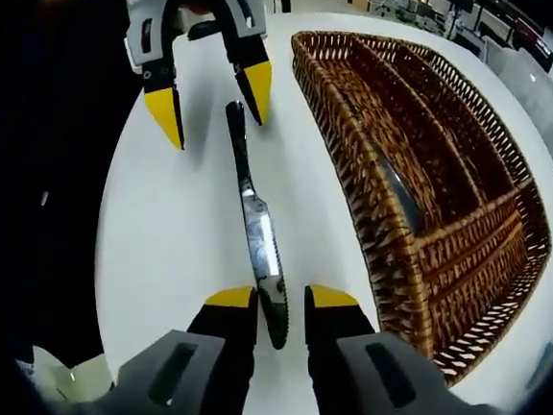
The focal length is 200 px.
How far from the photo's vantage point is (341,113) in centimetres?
12.3

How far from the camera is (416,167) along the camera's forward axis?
0.485 feet

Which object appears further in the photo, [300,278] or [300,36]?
[300,36]

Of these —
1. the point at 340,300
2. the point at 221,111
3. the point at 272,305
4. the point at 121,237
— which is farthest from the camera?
the point at 221,111

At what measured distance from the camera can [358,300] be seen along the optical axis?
127 mm

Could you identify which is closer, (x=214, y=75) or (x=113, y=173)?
(x=113, y=173)

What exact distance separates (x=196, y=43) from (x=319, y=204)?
43.6cm

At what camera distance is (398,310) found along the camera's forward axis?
0.090 metres

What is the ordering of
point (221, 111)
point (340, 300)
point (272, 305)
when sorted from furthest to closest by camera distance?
point (221, 111)
point (272, 305)
point (340, 300)

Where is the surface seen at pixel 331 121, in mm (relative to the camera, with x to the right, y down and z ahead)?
(44, -67, 146)

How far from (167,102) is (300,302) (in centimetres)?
16.4

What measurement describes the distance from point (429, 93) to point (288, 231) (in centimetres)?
25.1

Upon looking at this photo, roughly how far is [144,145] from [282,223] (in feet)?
0.595

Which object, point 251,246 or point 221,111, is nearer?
point 251,246

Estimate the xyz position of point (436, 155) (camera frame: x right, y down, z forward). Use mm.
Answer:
(134, -42, 127)

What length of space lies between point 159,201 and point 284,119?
0.143 meters

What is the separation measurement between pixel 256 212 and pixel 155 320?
12.2cm

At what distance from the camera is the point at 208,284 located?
13.5cm

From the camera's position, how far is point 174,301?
12.9 cm

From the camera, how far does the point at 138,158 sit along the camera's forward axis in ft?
0.602

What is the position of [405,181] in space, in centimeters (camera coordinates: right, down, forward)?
(10.7, -2.1, 14.4)

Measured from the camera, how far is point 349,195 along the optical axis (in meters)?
0.142

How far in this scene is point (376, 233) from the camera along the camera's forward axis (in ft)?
0.364
